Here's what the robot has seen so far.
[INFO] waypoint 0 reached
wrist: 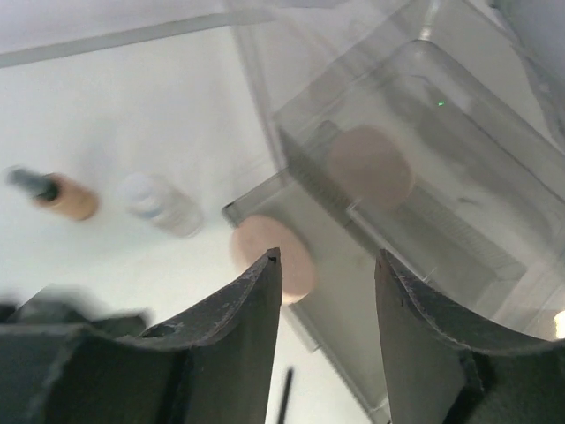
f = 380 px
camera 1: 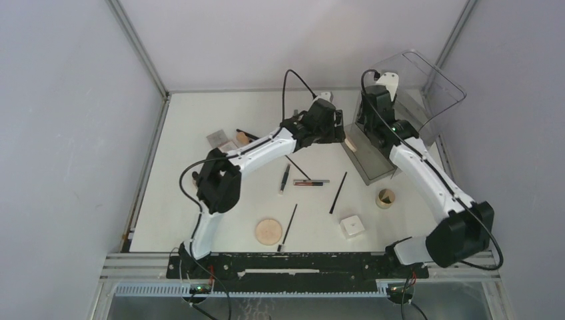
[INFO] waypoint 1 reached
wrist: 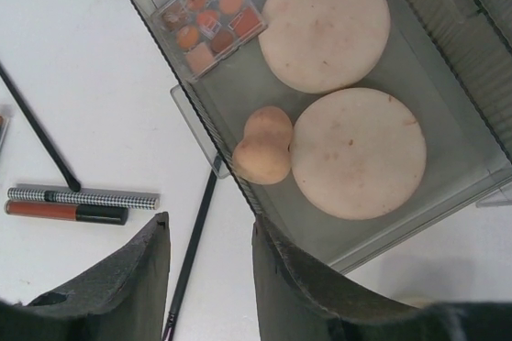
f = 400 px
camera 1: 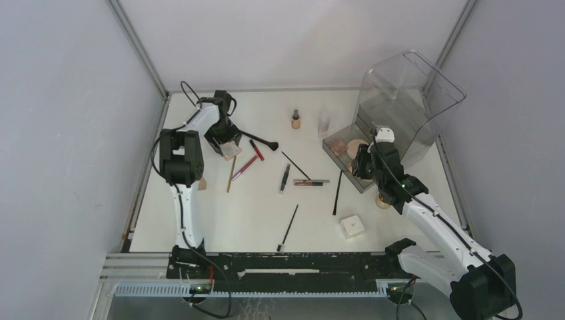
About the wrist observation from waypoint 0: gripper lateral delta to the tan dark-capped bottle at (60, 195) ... 10.1 inches to the left
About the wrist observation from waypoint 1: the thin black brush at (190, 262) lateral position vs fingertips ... 0.7 inches to the left
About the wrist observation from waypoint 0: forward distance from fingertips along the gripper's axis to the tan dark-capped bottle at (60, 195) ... 6.2 inches
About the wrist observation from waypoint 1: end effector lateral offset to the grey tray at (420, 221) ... 5.5 inches to the right
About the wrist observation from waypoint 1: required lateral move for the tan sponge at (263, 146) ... right
